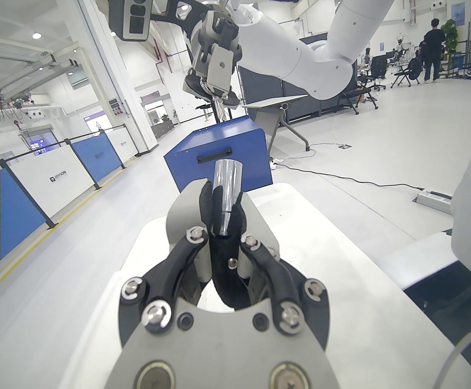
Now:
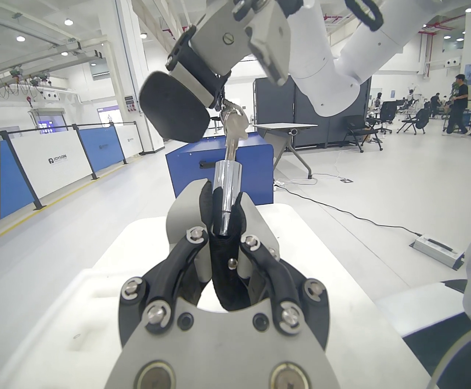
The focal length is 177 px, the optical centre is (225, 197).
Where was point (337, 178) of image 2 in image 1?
[335, 145]
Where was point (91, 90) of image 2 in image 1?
[74, 100]
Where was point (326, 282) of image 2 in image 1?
[326, 248]
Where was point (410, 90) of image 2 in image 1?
[399, 40]
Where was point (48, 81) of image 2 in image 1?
[30, 100]
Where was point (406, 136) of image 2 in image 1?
[400, 89]
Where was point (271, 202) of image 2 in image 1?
[271, 183]
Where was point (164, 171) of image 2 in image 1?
[163, 169]
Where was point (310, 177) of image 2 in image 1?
[307, 149]
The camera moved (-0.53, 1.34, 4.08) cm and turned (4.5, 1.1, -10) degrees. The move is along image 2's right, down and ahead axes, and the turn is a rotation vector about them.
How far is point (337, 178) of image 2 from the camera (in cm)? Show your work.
Match in image 1: (335, 145)
Lens distortion: small
Corrected for the turn = (335, 145) rotated by (-4.5, -1.1, 10) degrees = (335, 179)
Shift in x = 335 − 337 = -2 px, too small to triangulate
Estimated depth ≈ 241.9 cm
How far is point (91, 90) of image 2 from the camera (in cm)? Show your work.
Match in image 1: (74, 100)
Lens distortion: too large to triangulate
Estimated depth ≈ 561.0 cm
